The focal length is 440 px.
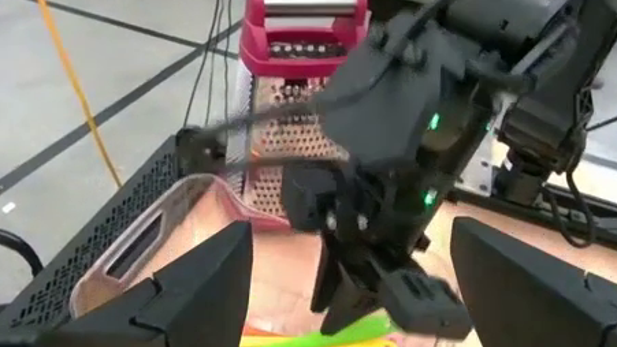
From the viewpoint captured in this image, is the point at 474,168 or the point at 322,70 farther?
the point at 474,168

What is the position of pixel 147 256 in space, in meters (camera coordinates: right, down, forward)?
(-0.160, 0.081, 0.440)

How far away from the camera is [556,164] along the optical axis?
51.8 centimetres

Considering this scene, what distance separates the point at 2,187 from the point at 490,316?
200.6cm

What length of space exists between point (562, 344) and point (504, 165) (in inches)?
21.48

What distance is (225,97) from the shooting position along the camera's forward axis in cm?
235.2

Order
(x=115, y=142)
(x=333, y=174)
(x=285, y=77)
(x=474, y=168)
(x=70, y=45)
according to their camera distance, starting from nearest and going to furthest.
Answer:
(x=333, y=174) → (x=285, y=77) → (x=474, y=168) → (x=115, y=142) → (x=70, y=45)

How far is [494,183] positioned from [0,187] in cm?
180.4

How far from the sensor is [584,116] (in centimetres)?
47.5

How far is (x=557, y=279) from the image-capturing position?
72 millimetres

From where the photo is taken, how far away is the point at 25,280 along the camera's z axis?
134.5cm

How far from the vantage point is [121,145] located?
196.6cm

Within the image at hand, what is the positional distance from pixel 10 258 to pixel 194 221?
4.053ft

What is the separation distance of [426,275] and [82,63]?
2.696 metres

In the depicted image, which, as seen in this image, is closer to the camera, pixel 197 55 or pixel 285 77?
pixel 285 77

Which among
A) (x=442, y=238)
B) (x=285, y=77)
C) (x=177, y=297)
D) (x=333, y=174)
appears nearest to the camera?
(x=177, y=297)

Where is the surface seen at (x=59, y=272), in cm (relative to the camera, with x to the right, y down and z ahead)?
(-40.3, 16.0, 71.7)

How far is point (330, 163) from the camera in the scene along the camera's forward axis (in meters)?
0.291

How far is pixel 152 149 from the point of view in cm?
196.8

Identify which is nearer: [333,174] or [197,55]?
[333,174]

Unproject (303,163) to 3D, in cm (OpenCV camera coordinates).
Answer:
(-0.4, -0.7, 29.1)

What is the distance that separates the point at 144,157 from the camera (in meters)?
1.911
